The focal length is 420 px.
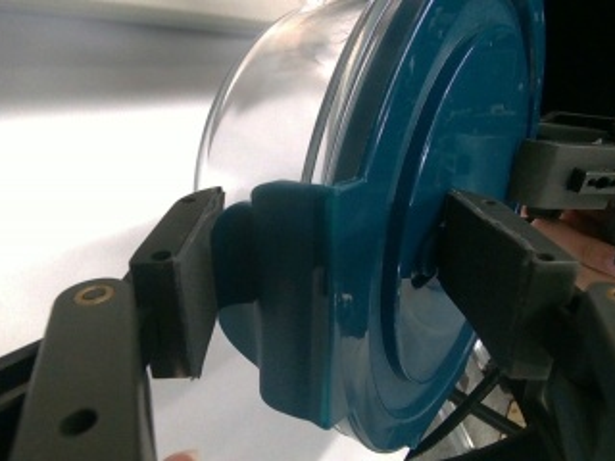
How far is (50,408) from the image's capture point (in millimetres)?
50

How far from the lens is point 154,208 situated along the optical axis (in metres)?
0.193

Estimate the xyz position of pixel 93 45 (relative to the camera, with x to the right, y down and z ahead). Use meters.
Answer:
(-0.103, -0.089, 0.198)

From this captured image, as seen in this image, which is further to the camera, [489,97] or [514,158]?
[514,158]

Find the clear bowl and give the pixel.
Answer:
[285,106]

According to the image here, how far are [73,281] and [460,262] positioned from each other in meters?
0.139

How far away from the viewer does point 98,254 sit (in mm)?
169

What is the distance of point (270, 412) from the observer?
20.1 centimetres

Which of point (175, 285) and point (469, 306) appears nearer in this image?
point (175, 285)

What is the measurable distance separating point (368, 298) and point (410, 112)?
4.2cm

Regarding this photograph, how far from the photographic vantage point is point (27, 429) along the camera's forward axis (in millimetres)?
47

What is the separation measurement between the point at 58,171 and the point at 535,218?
23.7 centimetres

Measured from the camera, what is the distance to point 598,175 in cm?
14.7

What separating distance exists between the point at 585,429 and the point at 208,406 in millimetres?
151

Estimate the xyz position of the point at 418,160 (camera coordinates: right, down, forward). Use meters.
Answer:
(0.024, -0.015, 0.092)

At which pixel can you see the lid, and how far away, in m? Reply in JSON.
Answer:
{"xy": [448, 145], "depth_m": 0.106}

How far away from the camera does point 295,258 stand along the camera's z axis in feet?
0.271

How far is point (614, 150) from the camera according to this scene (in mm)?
149

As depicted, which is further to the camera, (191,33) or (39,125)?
(191,33)
